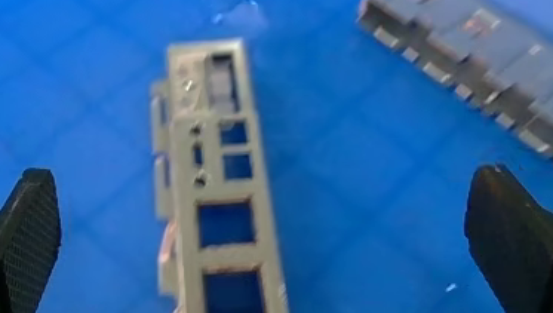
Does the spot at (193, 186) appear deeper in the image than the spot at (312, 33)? Nope.
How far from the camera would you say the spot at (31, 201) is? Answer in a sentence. The camera is separated from the spot at (31, 201) by 13.6 cm.
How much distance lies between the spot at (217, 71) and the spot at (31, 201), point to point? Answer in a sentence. The 3D distance between the spot at (217, 71) and the spot at (31, 201) comes to 8.4 cm.
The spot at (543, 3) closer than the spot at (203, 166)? Nope.
